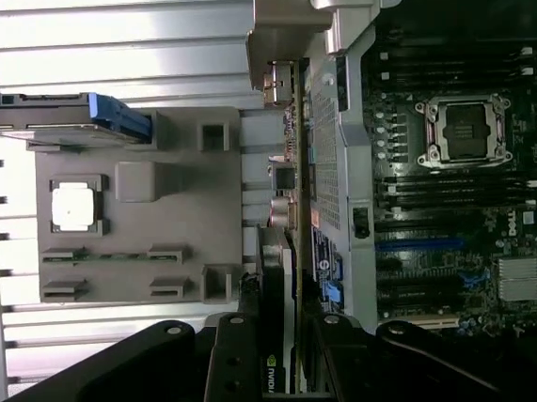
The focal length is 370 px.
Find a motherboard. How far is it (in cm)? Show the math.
Position in the image: (463, 119)
Opposite edges: (462, 43), (462, 335)
Size in pixels = 335 − 43 = 292 px
Real size ≈ 30.7 cm
Depth = focal length × real size ÷ size in pixels = 370 × 30.7 ÷ 292 = 38.9 cm
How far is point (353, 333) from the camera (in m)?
0.100
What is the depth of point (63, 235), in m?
0.384
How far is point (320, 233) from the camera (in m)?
0.391
